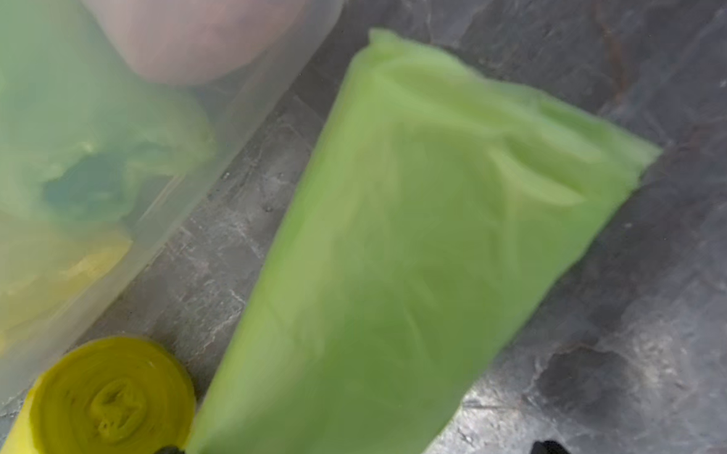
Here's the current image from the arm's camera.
**Question:** Does pixel (690,119) appear closer to the camera than pixel (308,137) in this picture?
**Answer:** Yep

**Question:** What's the z-distance of pixel (438,26) from the camera?
**Answer:** 10.3 centimetres

**Question:** what depth is pixel (658,50) at
**Answer:** 9.0 centimetres

**Question:** In three-dimensional space, how far apart are pixel (308,137) and pixel (253,230)?
**Answer:** 3.3 centimetres

**Question:** Say which is more distant from the camera: pixel (253,230) or pixel (568,4).
**Answer:** Pixel (253,230)

**Question:** distance camera pixel (15,71)
**Answer:** 8.1 centimetres

**Question:** Pixel (690,119) and pixel (658,50): distance?
**Answer:** 1.5 centimetres

